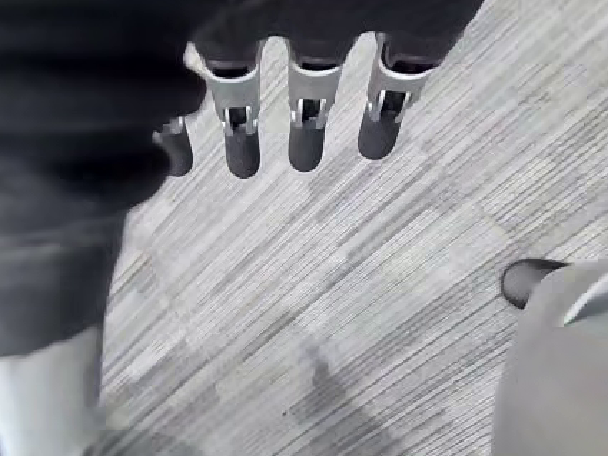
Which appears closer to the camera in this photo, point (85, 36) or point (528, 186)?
point (85, 36)

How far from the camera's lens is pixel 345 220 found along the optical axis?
66.2 centimetres

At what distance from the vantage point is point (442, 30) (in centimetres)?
9.4

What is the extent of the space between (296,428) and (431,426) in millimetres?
188

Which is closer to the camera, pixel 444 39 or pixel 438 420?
pixel 444 39

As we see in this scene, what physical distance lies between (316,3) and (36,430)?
0.287 feet

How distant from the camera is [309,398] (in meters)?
0.65

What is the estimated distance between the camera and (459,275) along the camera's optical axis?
603 mm

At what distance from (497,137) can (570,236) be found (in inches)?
5.82

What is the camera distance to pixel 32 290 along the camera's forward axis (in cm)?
5.5

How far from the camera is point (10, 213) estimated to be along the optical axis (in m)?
0.05

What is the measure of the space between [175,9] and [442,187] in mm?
605

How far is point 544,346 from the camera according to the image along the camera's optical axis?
0.18 meters

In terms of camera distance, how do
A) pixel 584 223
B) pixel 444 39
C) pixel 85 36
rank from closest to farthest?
pixel 85 36, pixel 444 39, pixel 584 223

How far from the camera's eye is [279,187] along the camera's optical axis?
27.81 inches

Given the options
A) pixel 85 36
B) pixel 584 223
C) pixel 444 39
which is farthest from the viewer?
pixel 584 223

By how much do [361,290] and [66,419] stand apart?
591 millimetres

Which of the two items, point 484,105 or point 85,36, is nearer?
point 85,36

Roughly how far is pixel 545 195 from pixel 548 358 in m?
0.47

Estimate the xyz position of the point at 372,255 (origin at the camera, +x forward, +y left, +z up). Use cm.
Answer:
(64.4, -9.6, -3.9)

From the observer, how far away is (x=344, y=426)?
626mm

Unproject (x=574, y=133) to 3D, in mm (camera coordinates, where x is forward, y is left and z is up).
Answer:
(585, -320, 113)

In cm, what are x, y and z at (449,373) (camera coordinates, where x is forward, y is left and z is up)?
(59.2, -18.5, -18.9)
